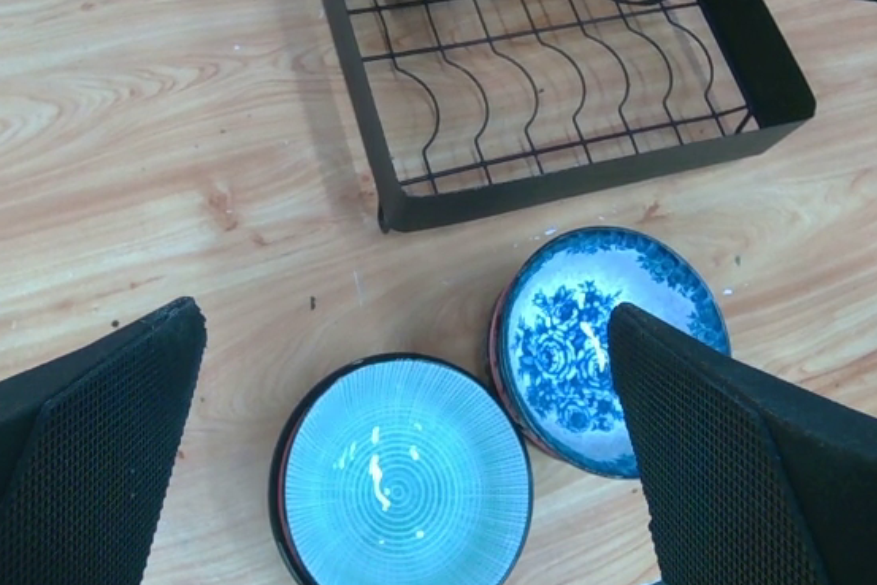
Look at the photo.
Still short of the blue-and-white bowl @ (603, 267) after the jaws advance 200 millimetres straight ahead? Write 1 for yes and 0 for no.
0
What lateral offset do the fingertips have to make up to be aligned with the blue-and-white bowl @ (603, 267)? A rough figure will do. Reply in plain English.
Maybe 101 millimetres right.
